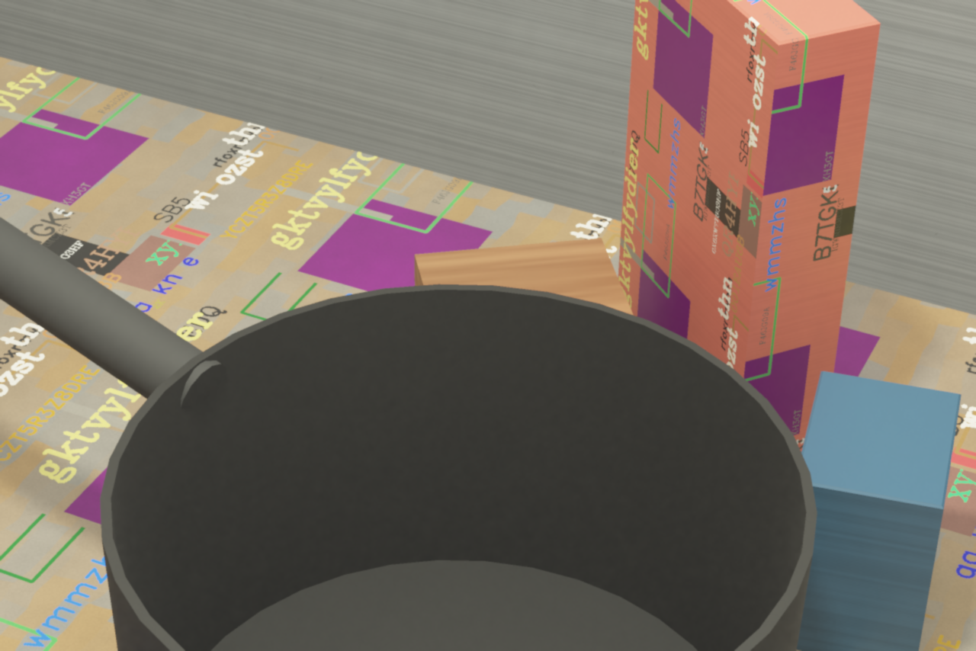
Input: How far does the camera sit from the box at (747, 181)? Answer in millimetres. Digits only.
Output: 746
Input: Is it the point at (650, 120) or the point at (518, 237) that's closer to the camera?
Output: point at (650, 120)
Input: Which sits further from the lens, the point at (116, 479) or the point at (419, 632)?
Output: point at (419, 632)
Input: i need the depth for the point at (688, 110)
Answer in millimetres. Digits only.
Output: 774
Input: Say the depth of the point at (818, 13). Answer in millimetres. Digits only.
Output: 723
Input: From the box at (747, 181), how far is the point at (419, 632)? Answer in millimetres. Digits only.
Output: 184
